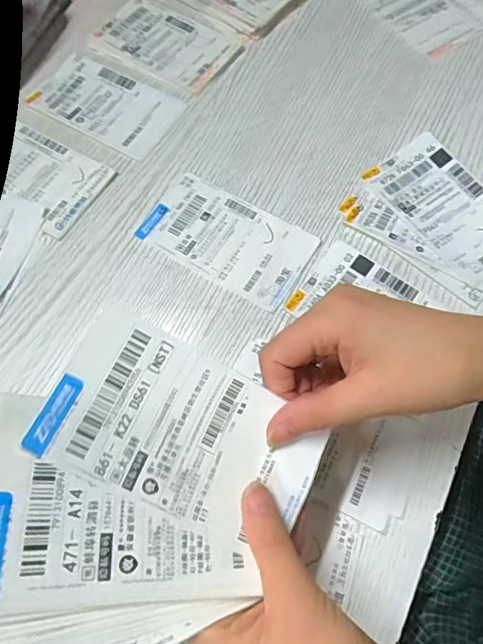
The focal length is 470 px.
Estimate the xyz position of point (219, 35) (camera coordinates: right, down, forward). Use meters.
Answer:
(-0.022, -0.278, 0.458)

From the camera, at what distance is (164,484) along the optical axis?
0.703 ft

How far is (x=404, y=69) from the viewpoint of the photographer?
45.3 cm

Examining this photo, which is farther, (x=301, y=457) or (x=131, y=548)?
(x=301, y=457)

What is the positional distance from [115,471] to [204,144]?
0.301m

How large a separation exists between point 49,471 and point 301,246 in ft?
0.811

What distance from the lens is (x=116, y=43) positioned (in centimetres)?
45.3

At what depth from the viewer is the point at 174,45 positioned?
452mm

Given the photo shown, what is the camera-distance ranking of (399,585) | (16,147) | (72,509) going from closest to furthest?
1. (72,509)
2. (399,585)
3. (16,147)

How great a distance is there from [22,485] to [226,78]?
1.282ft

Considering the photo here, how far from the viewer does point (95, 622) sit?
0.605 feet

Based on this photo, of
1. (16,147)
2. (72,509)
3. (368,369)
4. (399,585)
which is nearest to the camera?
(72,509)

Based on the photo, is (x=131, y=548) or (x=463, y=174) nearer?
(x=131, y=548)

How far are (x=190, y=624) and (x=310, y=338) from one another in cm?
13.5

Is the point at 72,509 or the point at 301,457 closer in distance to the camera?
the point at 72,509

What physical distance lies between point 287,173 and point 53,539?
1.056 feet

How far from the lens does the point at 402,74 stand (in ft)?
1.482

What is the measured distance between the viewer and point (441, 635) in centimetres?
33.1

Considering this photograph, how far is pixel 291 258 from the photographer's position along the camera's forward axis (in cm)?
36.6

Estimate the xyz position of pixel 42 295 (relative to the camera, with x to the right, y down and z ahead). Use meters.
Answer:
(-0.151, -0.020, 0.356)

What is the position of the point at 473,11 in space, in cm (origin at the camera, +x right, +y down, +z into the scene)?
(23.0, -30.8, 46.7)

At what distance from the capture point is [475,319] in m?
0.238

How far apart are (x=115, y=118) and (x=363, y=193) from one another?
0.229 meters
